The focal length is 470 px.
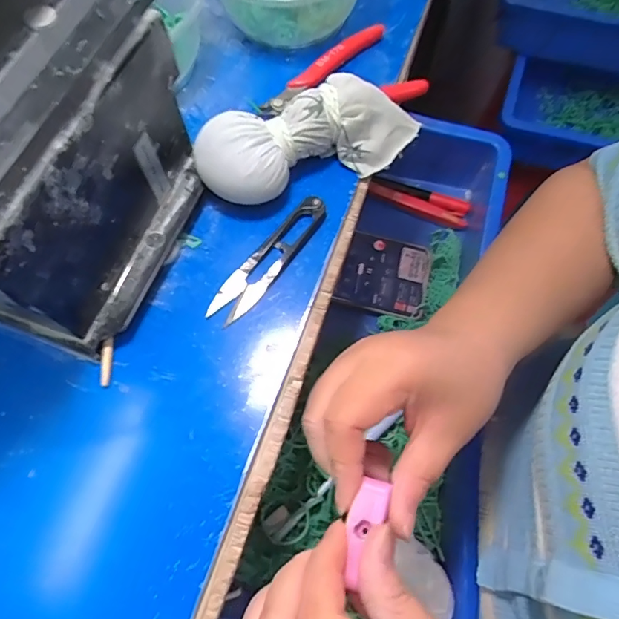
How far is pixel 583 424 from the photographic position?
238 mm

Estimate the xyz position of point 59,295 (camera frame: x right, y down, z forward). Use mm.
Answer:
(-127, -7, 238)

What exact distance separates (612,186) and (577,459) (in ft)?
0.58

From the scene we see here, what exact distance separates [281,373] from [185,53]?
0.26 meters

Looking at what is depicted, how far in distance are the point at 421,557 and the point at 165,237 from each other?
0.28 metres

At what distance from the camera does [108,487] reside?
0.25m

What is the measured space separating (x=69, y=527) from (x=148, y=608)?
5.9cm

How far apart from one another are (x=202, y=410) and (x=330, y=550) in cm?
11.1

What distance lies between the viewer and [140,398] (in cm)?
27.0

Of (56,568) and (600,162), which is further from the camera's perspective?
(600,162)

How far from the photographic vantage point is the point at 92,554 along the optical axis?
23.9 cm

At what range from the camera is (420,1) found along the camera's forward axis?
15.67 inches

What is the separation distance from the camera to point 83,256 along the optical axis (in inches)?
9.61

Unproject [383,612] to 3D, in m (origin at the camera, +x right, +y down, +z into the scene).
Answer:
(0.028, 0.115, 0.179)

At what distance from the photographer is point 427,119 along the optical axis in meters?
0.42

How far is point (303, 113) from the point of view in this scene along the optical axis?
0.29 metres

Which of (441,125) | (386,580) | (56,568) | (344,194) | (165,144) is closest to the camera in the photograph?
(386,580)

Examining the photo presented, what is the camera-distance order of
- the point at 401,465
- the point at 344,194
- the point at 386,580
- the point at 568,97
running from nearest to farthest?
the point at 386,580, the point at 401,465, the point at 344,194, the point at 568,97

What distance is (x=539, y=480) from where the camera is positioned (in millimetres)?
260

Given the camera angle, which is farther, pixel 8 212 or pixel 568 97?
pixel 568 97

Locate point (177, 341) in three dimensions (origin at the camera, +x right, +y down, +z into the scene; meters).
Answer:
(-0.080, 0.019, 0.284)

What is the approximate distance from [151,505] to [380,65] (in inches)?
13.58

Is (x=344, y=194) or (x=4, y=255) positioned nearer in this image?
(x=4, y=255)
